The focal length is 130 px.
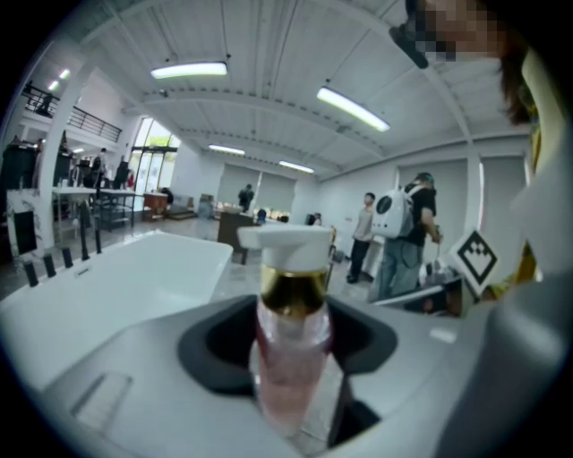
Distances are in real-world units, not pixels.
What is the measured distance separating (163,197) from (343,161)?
543.9 cm

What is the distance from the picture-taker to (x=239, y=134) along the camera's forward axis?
3363 millimetres

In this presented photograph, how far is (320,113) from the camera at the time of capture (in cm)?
200.6

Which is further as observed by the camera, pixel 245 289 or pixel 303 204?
pixel 303 204

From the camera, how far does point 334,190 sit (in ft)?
15.546

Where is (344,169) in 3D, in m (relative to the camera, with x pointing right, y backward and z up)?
(1.886, -4.109, 2.019)

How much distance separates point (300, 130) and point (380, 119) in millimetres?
1920

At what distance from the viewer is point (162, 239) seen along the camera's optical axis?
849 millimetres

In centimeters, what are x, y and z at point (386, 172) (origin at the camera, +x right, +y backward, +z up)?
(235.2, -266.8, 137.8)

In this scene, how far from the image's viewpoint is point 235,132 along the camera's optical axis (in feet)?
10.721

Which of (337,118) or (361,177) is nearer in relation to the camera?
(337,118)

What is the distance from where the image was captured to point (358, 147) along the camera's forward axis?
2.872 meters

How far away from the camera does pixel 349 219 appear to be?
11.722 ft

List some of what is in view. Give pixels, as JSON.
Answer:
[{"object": "clear pink bottle", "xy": [291, 359]}]

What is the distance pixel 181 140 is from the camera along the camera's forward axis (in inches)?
130.37

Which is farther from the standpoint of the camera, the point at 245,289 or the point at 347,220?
the point at 347,220

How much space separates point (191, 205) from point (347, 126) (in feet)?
20.062

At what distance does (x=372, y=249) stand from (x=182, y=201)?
22.476 feet
